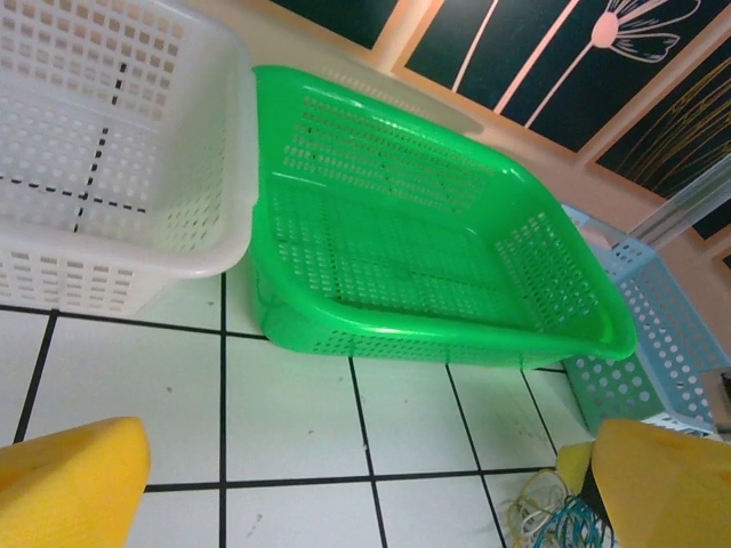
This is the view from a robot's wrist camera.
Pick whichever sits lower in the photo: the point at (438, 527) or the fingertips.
The point at (438, 527).
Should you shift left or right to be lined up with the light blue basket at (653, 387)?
Right.
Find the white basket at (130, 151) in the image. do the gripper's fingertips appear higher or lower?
Lower.
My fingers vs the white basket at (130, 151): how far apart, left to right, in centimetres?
Left: 19.0 cm.
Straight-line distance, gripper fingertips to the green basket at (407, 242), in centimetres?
39.8 cm.
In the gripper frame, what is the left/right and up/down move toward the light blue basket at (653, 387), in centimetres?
Right: 25.5 cm, down: 19.3 cm.
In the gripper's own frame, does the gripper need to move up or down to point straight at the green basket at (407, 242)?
Down.
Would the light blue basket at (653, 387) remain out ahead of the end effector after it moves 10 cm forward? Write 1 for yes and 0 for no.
1
